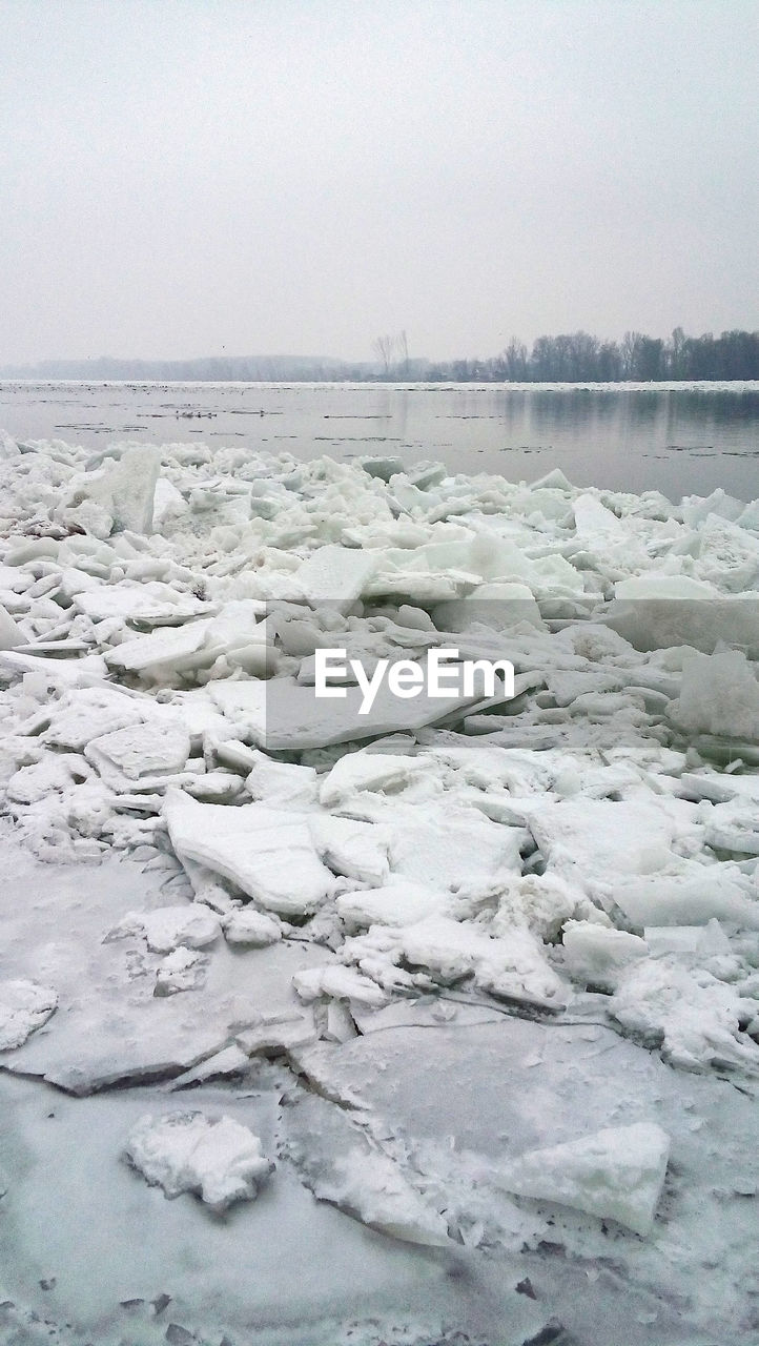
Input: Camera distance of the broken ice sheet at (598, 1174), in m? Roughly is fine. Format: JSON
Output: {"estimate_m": 1.9}
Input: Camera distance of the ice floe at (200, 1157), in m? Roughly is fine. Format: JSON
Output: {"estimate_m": 2.0}
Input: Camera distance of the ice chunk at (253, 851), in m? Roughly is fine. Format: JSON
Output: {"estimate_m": 3.0}
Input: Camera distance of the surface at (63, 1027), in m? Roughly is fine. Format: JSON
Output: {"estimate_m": 2.4}
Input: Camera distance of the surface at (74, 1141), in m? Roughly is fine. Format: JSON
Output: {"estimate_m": 2.1}
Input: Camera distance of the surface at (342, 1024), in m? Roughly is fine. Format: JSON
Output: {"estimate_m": 2.4}
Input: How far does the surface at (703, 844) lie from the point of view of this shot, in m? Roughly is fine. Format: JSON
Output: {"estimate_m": 3.1}
